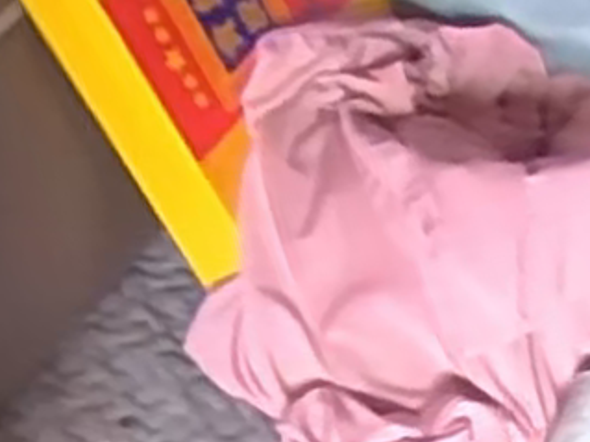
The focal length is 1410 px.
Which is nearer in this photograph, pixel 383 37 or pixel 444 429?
pixel 444 429

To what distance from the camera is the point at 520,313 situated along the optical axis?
656mm

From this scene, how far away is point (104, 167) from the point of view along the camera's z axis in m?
0.794

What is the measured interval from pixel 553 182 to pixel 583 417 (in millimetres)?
111

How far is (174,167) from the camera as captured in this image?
72.0 centimetres

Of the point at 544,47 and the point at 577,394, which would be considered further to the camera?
the point at 544,47

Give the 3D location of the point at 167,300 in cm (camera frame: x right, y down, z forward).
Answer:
(-7.0, 4.4, 79.4)

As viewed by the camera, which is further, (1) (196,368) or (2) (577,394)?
(1) (196,368)

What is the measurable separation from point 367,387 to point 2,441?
18.1cm

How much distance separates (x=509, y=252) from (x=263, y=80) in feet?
0.578

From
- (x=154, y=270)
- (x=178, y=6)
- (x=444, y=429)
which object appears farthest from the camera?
(x=154, y=270)

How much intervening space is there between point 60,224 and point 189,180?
91 millimetres

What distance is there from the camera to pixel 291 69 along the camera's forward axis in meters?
0.755

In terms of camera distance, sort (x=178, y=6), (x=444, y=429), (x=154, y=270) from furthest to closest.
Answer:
1. (x=154, y=270)
2. (x=178, y=6)
3. (x=444, y=429)

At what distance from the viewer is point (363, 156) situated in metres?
0.693

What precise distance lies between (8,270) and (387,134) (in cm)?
20.5

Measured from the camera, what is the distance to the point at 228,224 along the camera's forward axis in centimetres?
72.2

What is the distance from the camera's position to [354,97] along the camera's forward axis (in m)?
0.744

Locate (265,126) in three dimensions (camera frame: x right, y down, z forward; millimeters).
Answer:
(-15, -49, 742)

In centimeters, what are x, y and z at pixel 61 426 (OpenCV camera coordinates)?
(-11.5, 10.2, 71.5)

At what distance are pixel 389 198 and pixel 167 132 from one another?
0.388 ft

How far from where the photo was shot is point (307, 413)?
0.676 meters

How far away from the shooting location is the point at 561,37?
0.810 metres
